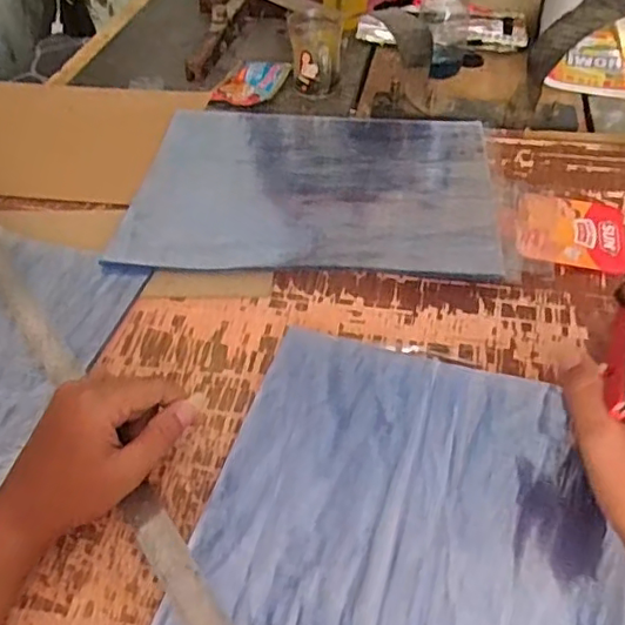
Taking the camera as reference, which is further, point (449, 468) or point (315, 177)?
point (315, 177)

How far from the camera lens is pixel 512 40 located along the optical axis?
0.93 m

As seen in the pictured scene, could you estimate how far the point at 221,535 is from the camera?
16.74 inches

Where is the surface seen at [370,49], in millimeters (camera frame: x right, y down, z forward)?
(86, -387, 966)

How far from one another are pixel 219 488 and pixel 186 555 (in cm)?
5.0

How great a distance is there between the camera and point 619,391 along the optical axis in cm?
38.8

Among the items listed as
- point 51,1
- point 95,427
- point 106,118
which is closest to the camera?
point 95,427

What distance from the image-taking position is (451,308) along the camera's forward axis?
56.7 centimetres

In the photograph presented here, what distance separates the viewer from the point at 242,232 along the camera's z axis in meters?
0.62

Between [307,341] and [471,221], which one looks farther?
[471,221]

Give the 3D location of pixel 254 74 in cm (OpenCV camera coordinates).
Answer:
(-8.0, -32.6, 90.0)

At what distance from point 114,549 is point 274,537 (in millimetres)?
109

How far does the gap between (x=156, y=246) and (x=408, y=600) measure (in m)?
0.39

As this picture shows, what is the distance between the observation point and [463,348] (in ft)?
1.76

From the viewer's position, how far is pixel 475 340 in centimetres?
54.3

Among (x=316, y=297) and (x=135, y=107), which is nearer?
(x=316, y=297)

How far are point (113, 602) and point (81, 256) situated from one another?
323 mm

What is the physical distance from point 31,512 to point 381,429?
237 millimetres

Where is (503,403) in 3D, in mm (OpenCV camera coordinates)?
(140, 67, 481)

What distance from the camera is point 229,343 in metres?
0.55

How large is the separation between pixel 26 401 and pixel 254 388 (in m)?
0.18

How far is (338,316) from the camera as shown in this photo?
1.868ft

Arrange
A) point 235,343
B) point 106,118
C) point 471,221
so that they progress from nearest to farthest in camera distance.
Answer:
point 235,343 < point 471,221 < point 106,118
